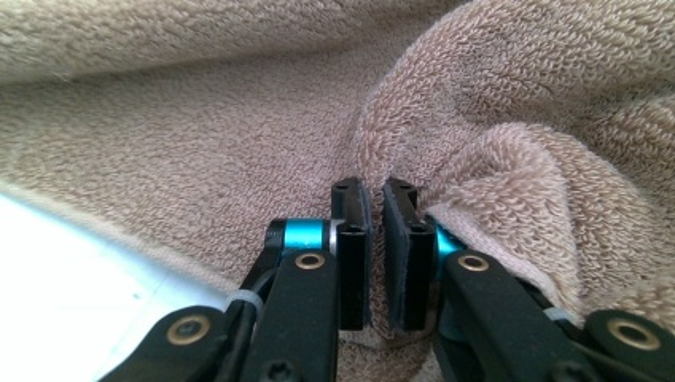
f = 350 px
Question: what depth is pixel x=260, y=150 at
1. 0.9 in
2. 2.8 in
3. 1.6 in
4. 5.1 in
Answer: 4

Question: Pixel x=540, y=228 — depth?
1. 3.3 in
2. 5.3 in
Answer: 1

Question: Tell me the distance from the viewpoint to pixel x=511, y=252.
1. 9.9 in
2. 4.6 in
3. 6.7 in
4. 3.2 in
Answer: 4

Question: What's the camera's distance to pixel x=521, y=107?
1. 4.5 in
2. 2.3 in
Answer: 1

Question: Does the camera see pixel x=414, y=226 at a greater distance than pixel x=223, y=352?
1. No
2. Yes
Answer: 2

